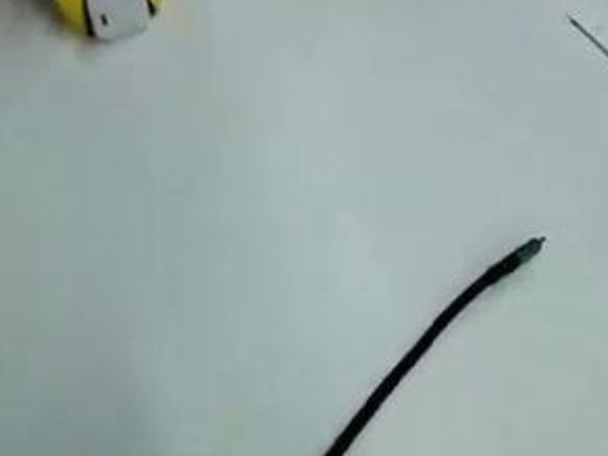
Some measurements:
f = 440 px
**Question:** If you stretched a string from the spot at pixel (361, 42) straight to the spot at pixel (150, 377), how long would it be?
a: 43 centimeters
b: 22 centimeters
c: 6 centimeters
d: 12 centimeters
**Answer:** b

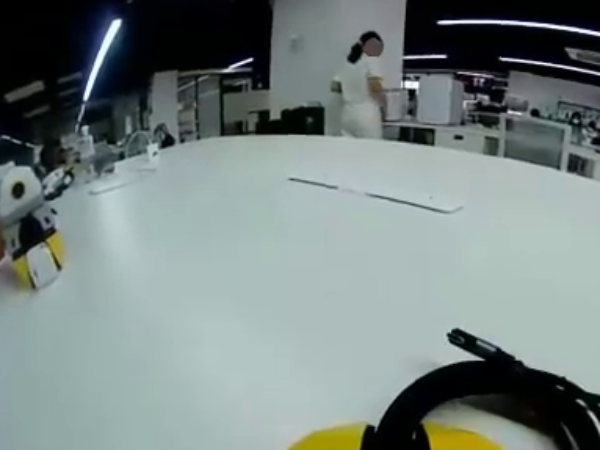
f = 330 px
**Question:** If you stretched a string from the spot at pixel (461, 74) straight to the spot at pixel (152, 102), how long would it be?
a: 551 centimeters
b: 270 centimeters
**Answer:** a

